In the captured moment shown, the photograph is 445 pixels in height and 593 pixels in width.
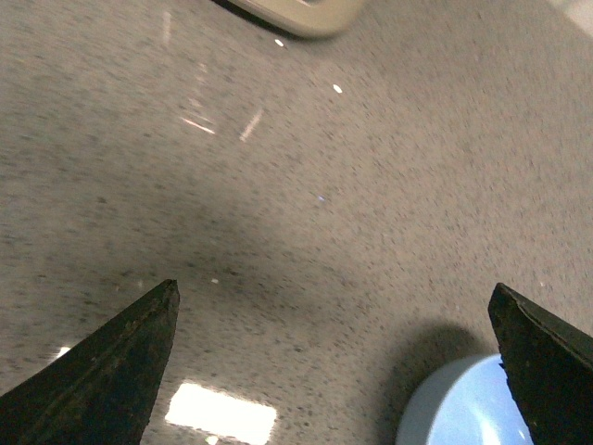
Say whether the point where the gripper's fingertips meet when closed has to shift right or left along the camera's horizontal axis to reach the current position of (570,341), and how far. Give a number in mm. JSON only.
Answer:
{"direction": "right", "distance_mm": 47}

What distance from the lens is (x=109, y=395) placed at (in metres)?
0.071

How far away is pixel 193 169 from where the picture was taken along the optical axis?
222 mm

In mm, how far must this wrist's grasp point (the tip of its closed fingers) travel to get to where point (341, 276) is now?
147

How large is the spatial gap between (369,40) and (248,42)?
0.349 feet

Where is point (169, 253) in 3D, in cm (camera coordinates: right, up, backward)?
(-7.1, -1.4, -20.7)

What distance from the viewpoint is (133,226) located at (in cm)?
20.3

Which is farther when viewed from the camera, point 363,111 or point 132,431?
point 363,111

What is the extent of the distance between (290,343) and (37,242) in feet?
0.482

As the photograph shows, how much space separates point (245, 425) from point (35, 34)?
247mm

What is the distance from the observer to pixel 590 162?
15.39 inches

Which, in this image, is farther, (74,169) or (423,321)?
(423,321)

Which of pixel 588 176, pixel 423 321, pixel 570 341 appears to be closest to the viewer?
pixel 570 341

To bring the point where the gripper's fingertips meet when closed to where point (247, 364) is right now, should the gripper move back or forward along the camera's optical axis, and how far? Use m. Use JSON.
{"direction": "forward", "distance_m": 0.110}

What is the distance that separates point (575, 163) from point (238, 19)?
0.361 metres

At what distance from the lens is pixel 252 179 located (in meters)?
0.236

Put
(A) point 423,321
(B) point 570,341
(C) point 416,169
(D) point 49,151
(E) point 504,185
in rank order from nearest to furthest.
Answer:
1. (B) point 570,341
2. (D) point 49,151
3. (A) point 423,321
4. (C) point 416,169
5. (E) point 504,185

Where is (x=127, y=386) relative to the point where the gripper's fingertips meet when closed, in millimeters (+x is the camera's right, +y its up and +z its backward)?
(-46, -15, 25)

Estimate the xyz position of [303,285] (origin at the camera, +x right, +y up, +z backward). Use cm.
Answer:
(0.5, -3.6, -23.5)

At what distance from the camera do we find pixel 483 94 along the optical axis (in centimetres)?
34.5

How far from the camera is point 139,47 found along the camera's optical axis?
22.5 centimetres

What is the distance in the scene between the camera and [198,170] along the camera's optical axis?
22.4cm

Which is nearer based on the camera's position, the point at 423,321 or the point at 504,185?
the point at 423,321

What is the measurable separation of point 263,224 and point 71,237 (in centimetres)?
10.5

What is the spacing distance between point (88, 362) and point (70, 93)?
19.0 centimetres

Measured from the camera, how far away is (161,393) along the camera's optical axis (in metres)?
0.193

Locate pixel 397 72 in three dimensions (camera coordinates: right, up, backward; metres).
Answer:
(0.084, 0.129, -0.306)
